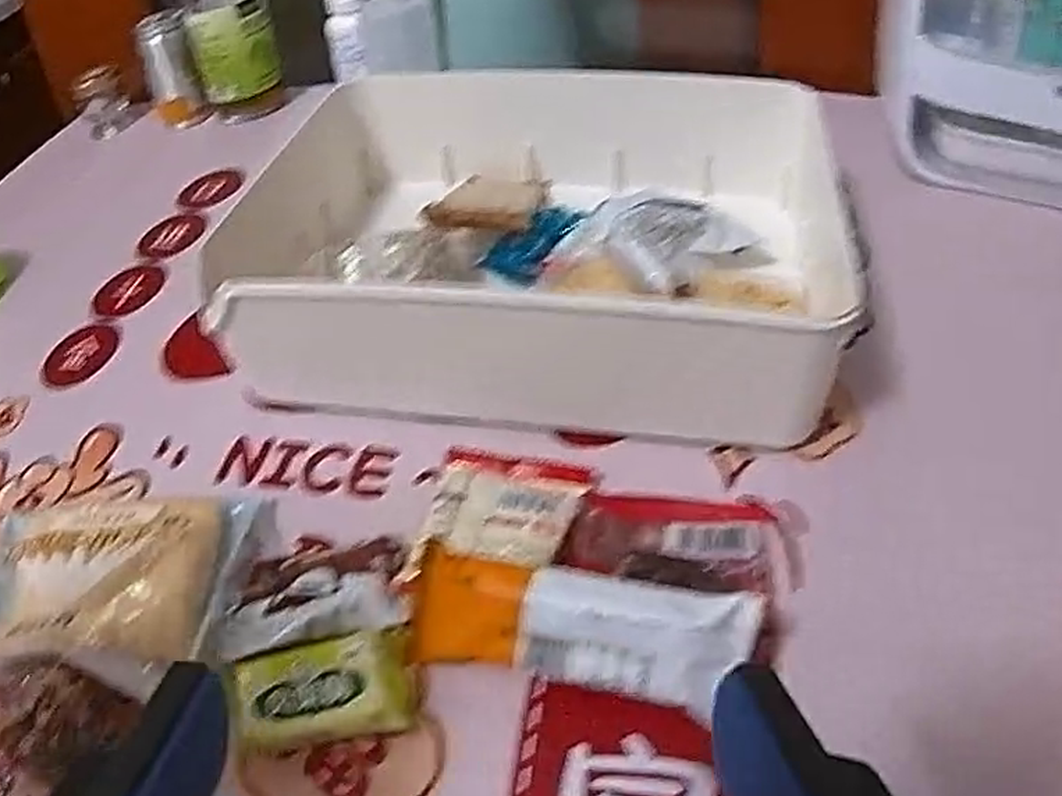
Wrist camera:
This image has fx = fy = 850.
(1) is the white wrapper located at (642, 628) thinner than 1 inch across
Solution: No
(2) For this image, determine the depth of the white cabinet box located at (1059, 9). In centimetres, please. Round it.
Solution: The depth is 41 centimetres.
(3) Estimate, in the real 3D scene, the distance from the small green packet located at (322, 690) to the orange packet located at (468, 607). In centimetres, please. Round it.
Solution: About 6 centimetres apart.
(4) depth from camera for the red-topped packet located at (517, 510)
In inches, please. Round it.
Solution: The camera is 14 inches from the red-topped packet located at (517, 510).
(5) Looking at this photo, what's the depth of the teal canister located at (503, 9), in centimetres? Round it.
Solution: Roughly 59 centimetres from the viewpoint.
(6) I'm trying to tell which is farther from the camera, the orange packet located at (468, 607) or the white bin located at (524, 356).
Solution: That's the white bin.
